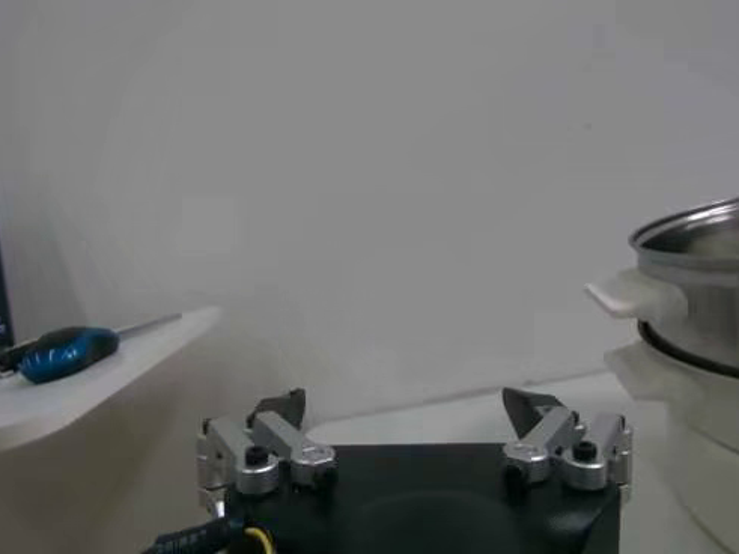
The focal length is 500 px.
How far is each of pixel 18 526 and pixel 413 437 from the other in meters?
0.733

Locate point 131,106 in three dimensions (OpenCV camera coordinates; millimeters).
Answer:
(-334, -240, 702)

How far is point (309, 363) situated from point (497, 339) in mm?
274

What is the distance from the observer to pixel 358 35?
646 mm

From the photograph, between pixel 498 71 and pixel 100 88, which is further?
pixel 100 88

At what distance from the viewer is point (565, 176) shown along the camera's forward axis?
0.642 metres

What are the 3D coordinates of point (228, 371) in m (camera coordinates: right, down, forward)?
(-0.214, 0.142, 0.750)

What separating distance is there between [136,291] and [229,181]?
223 millimetres

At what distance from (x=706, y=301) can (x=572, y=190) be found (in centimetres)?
37.9

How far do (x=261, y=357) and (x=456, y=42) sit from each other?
1.670 ft

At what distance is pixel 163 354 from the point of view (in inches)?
19.28

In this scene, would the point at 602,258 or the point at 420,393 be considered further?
the point at 420,393

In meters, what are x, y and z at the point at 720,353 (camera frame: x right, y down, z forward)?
(0.212, 0.046, 0.294)

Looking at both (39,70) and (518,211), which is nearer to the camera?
(518,211)

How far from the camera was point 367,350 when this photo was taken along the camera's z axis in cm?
71.7

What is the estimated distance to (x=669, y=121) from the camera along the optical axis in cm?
61.4

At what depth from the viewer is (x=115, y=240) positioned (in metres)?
0.736

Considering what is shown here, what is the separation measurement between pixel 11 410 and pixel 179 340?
0.178 meters

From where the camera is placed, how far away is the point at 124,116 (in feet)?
2.314

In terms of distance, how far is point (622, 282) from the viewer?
0.359 meters

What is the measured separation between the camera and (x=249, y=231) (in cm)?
70.8
